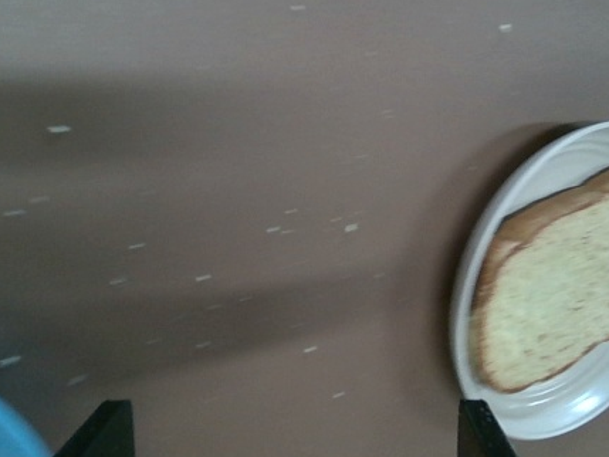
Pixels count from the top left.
[request] Would you say point (x=57, y=425) or point (x=359, y=266) is farther from the camera?
[reply] point (x=359, y=266)
[request] Camera-to-point (x=36, y=26) range (millimeters)? Leave out the unit.
[reply] 192
[request] Measure how much further back point (x=571, y=281) is relative to point (x=124, y=278). Give it in millimeters. Leave out the unit.
[reply] 90
[request] How far back from the lens is point (x=364, y=67) (millimeters)? Leave out the unit.
[reply] 247
[request] Find the depth of point (x=328, y=81). Give it in millimeters. Leave out the unit.
[reply] 242
[request] need distance point (x=364, y=67) to point (x=124, y=278)
Give it in millimeters. Leave out the unit.
[reply] 139
